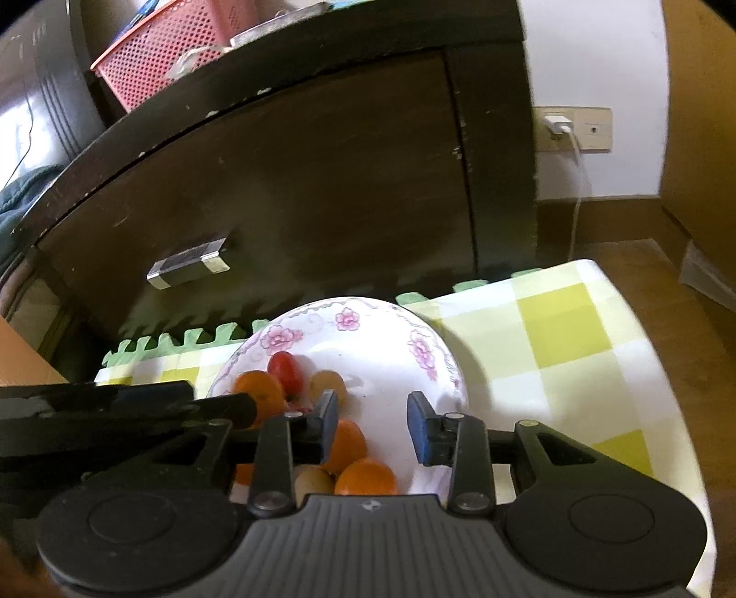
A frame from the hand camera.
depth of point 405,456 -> About 18.9 centimetres
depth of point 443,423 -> About 10.4 centimetres
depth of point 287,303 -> About 30.1 centimetres
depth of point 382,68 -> About 15.3 centimetres
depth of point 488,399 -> About 20.4 centimetres
